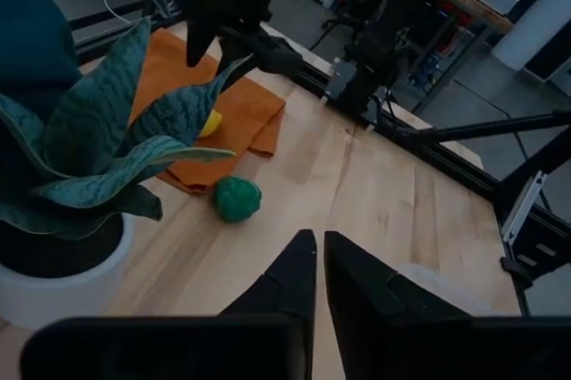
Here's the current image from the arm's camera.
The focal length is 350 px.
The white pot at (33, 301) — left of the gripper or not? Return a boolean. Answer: true
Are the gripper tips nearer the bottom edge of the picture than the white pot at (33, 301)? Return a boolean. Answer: false
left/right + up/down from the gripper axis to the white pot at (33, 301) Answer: left: 174 millimetres, then down: 87 millimetres
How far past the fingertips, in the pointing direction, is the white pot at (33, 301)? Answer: ~86 millimetres
